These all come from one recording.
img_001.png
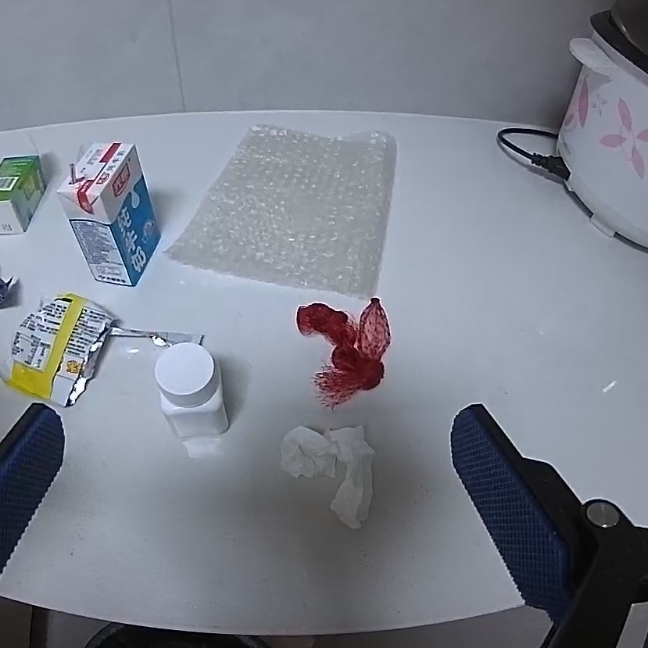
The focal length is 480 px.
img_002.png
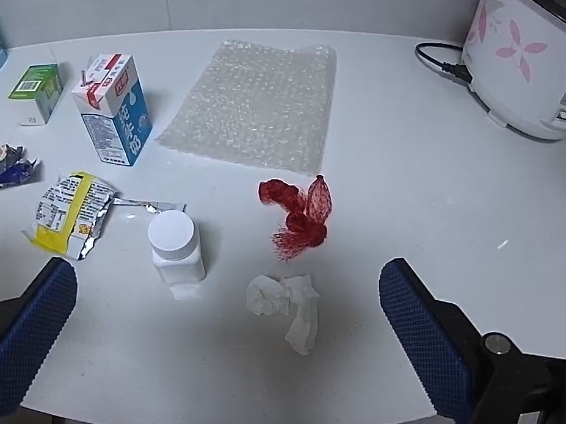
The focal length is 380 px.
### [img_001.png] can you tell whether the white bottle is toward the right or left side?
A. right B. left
B.

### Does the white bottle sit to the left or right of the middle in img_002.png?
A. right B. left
B.

